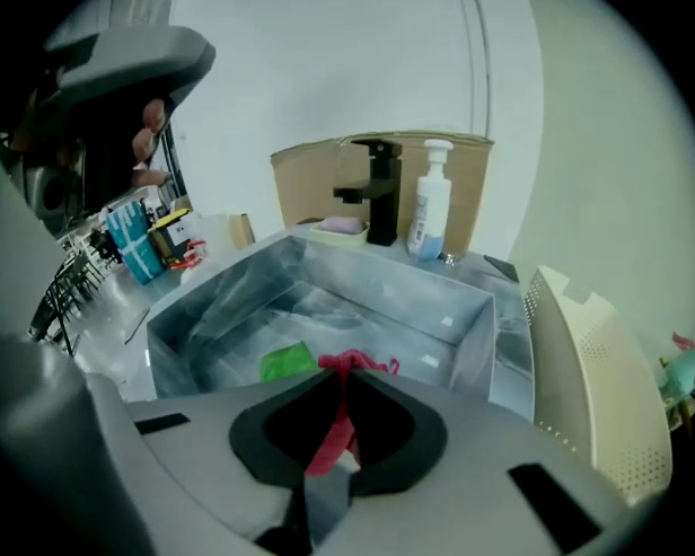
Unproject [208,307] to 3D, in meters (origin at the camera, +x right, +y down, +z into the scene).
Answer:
(-0.261, 0.054, 0.263)

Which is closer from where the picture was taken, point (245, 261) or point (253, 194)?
point (245, 261)

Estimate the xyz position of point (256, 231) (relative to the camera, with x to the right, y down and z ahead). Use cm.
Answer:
(-47.5, -24.4, 81.2)

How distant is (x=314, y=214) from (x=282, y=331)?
357 mm

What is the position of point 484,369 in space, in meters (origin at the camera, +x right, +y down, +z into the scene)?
(0.143, 0.094, 0.135)

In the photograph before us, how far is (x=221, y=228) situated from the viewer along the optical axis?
0.835m

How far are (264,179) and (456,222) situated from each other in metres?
0.663

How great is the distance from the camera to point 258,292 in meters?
0.353

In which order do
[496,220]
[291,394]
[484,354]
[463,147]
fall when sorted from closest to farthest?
[291,394]
[484,354]
[463,147]
[496,220]

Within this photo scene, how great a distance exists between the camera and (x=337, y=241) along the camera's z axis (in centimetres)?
31.7

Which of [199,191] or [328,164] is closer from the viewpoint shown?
[328,164]

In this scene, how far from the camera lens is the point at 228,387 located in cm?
21.6

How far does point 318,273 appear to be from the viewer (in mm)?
392

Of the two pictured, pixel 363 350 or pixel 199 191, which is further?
pixel 199 191

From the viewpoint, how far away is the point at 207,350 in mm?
267

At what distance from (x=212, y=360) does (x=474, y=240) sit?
1.844 ft

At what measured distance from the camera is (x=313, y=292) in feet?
1.350

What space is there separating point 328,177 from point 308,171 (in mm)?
79

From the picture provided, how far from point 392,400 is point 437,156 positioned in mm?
255

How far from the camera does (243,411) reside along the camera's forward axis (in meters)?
0.049

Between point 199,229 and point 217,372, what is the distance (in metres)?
0.880

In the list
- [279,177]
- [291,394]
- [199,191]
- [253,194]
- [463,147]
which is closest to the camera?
[291,394]

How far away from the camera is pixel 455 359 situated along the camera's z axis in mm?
252
